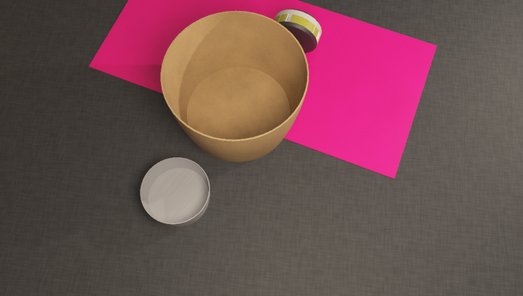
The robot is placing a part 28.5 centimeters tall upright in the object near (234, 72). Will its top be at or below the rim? nope
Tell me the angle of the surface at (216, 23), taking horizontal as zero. 86°
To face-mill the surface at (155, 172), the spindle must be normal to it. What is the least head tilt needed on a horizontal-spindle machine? 6°
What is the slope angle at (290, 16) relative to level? 17°
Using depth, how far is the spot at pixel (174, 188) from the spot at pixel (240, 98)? 19.1 centimeters
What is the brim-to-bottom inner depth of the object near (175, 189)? 3.6 centimeters
